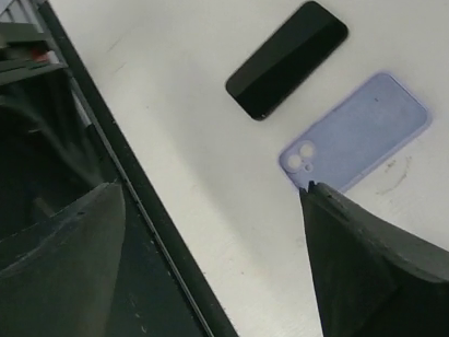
Operator: How long is the phone at column 309, row 36 in actual size?
Robot: Somewhere around 14.3 centimeters.
Operator: How long is the lavender case in actual size?
Robot: Somewhere around 14.5 centimeters.
Operator: Teleop here, how wide is the lavender case so I can set the jaws?
Robot: Close to 7.2 centimeters.
